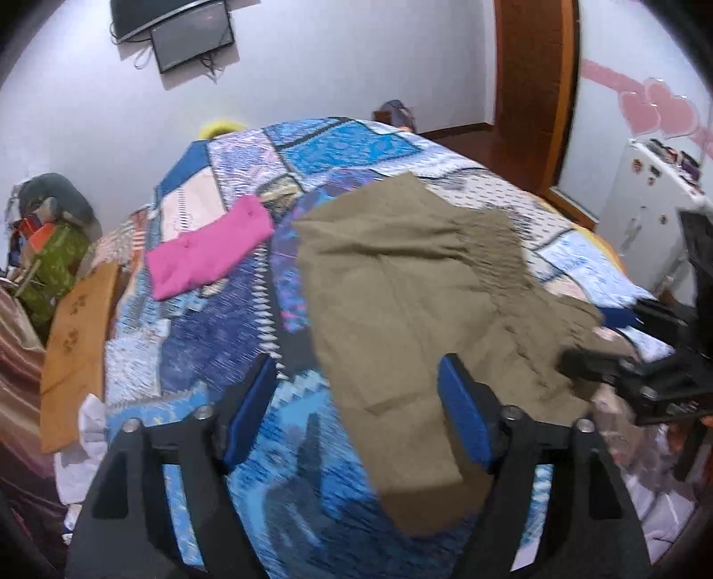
| distance from camera to the spot at (295, 388) | 17.9 cm. |
| camera depth of the patchwork quilt seen at (214, 356) | 23.6 cm. |
| the spot at (179, 251) or the spot at (302, 456) in front | The spot at (302, 456). |
| lens-to-spot at (136, 396) distance | 23.7 cm. |
| the spot at (384, 213) depth estimate | 28.1 cm. |
